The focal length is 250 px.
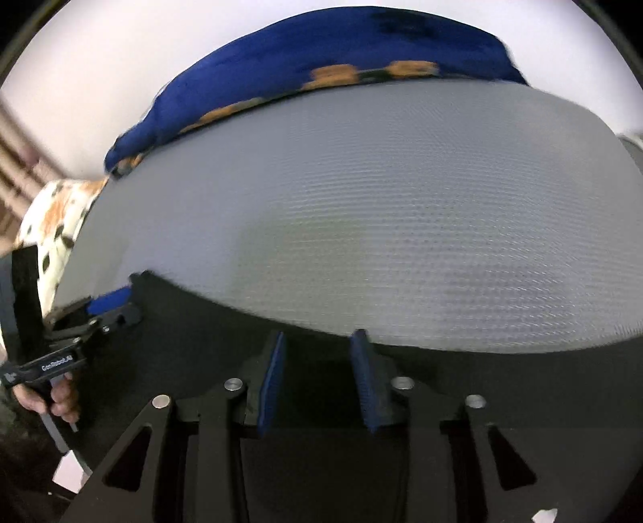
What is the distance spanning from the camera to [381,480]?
84 millimetres

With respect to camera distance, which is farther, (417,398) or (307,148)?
(307,148)

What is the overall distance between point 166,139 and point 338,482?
0.527m

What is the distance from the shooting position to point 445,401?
0.065 meters

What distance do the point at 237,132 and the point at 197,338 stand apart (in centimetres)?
26.2

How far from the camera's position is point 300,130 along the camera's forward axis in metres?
0.229

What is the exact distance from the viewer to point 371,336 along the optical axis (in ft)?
0.415

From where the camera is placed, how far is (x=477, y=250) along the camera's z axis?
126 millimetres

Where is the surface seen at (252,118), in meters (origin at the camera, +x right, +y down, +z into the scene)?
(-0.093, -0.213, 0.284)

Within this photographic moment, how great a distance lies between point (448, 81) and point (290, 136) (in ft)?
0.708

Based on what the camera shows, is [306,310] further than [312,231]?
No

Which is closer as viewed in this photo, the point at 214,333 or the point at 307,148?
the point at 214,333

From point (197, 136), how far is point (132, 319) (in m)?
0.316

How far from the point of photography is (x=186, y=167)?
28.3 cm

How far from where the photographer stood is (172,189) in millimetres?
270

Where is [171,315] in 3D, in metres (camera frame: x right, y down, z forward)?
(-0.114, 0.032, 0.163)

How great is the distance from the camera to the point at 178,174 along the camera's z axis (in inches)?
11.12
